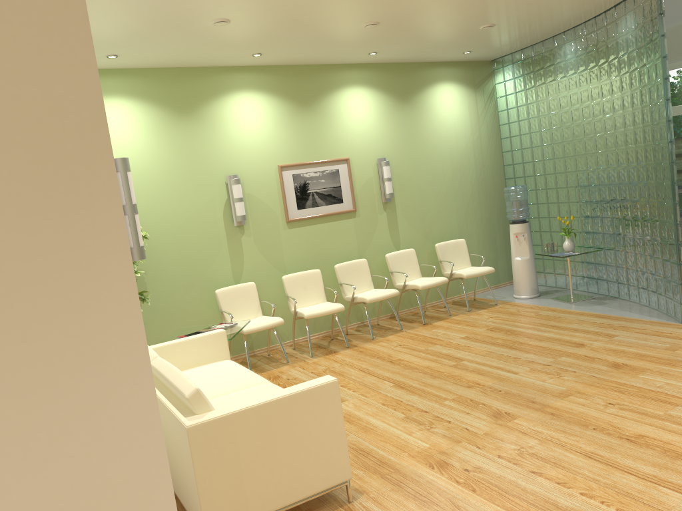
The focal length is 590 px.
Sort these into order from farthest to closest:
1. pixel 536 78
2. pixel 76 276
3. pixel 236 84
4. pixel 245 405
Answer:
pixel 536 78
pixel 236 84
pixel 245 405
pixel 76 276

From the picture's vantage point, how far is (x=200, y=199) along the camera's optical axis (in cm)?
663

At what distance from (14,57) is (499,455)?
3340 millimetres

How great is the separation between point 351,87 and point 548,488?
5.58 meters

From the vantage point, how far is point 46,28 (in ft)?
7.16

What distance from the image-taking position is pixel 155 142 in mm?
6365

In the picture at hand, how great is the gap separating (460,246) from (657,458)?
4952 millimetres

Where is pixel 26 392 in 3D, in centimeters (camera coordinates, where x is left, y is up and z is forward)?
(116, -51, 218)

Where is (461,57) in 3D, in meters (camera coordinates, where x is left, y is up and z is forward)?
(-1.67, 2.73, 8.14)

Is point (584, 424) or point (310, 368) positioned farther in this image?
point (310, 368)

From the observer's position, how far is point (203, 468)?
9.71ft

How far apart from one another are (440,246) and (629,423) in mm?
4374

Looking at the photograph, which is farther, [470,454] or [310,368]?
[310,368]

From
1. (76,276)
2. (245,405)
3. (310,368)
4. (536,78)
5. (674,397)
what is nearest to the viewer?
(76,276)

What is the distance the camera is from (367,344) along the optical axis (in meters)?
6.75

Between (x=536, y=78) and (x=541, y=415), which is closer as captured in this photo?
(x=541, y=415)

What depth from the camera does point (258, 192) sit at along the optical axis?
6960mm

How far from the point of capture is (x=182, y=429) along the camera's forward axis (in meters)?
2.99

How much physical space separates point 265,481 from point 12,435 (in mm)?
1360

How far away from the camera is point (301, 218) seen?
7216mm

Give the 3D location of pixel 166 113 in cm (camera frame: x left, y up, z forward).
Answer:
(190, 154, 641)

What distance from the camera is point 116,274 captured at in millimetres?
2327

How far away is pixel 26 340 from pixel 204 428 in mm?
1064
